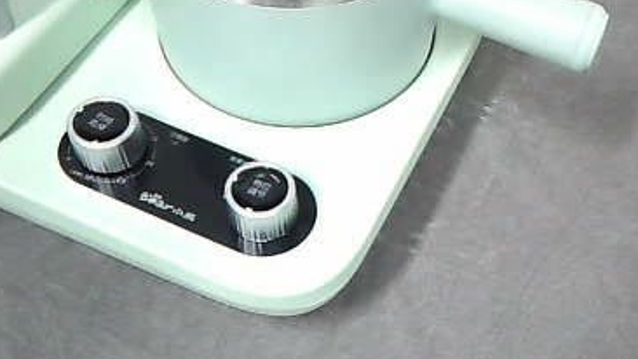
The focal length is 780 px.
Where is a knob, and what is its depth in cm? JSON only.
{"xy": [105, 131], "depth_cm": 37.0}
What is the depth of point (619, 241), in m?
0.44
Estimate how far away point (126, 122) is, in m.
0.37
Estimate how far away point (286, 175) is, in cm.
36.6
